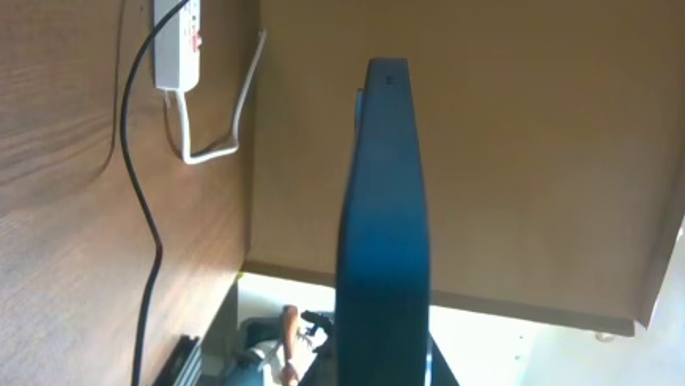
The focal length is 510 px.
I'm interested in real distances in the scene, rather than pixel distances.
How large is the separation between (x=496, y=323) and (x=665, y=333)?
886 millimetres

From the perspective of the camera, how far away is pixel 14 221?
33.9 cm

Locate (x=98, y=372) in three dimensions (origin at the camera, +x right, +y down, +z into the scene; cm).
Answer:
(-21.2, 15.7, 47.5)

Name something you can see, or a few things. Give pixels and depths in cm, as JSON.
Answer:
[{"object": "phone", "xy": [385, 249], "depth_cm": 6.6}]

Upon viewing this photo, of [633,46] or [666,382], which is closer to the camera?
[633,46]

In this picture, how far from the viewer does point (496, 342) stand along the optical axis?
269.7cm

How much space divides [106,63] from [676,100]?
843 mm

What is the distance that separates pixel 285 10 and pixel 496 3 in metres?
0.350

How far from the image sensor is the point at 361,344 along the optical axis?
65 mm

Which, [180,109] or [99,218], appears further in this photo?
[180,109]

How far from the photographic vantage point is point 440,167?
2.945 feet

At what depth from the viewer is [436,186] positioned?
910 mm

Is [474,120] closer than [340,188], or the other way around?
[474,120]

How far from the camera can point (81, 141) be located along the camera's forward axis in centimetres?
39.8

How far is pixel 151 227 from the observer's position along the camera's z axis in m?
0.545

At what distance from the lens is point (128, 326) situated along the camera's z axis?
0.523 meters

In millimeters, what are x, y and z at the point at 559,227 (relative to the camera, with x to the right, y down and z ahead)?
(396, 63, 902)

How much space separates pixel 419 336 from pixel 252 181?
916mm
